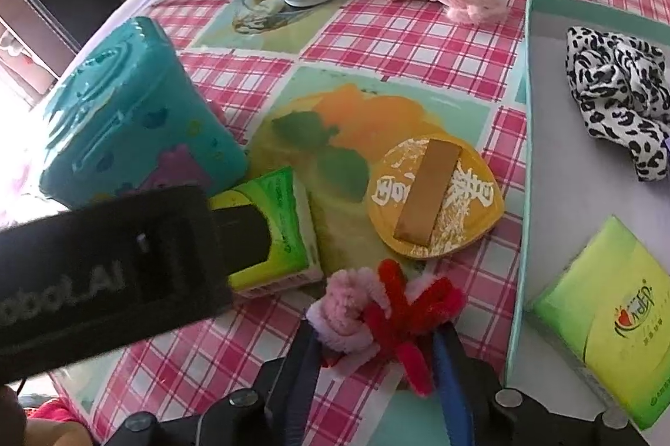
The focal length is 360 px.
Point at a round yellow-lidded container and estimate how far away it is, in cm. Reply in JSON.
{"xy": [434, 198], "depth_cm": 13.1}
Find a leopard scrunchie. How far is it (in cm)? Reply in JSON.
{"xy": [622, 98], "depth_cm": 11.8}
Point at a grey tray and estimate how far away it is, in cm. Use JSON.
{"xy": [555, 186], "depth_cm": 13.8}
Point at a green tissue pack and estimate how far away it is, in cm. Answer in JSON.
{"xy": [625, 321], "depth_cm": 9.3}
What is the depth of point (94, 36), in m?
0.31
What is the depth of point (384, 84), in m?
0.18
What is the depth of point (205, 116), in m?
0.14
